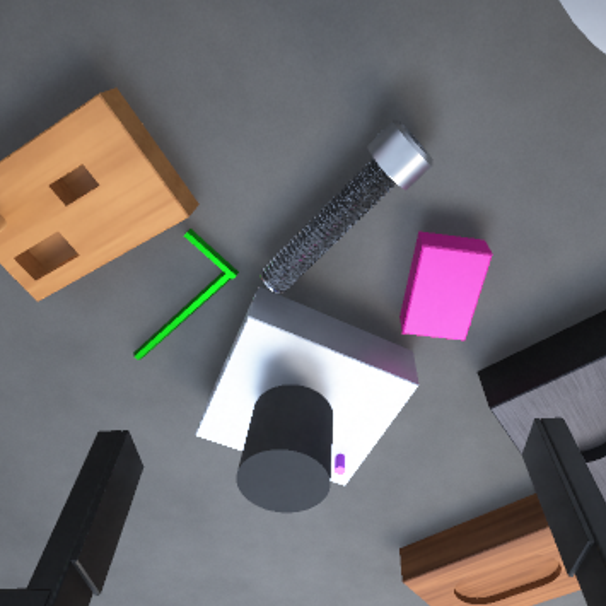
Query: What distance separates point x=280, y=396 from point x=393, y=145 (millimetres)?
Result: 95
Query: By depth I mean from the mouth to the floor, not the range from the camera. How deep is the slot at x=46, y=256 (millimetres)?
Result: 8
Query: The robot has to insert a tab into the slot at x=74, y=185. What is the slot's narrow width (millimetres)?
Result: 8
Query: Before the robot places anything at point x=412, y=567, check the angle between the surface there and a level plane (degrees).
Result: 89
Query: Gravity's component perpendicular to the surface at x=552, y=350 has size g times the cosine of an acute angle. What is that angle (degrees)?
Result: 90
